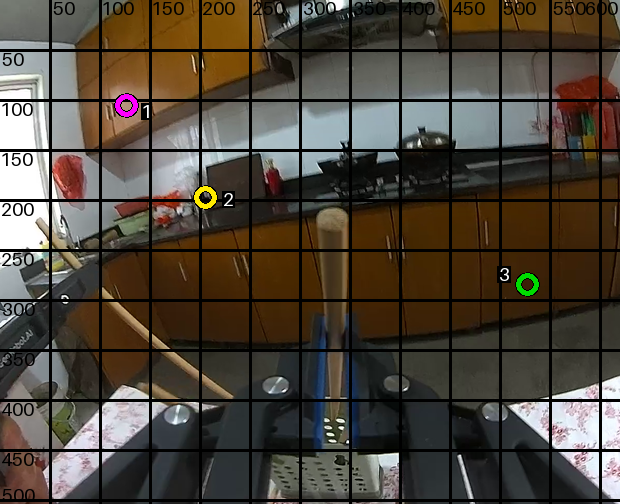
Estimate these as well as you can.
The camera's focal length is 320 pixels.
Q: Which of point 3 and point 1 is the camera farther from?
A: point 1
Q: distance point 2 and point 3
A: 2.0 m
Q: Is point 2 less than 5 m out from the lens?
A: yep
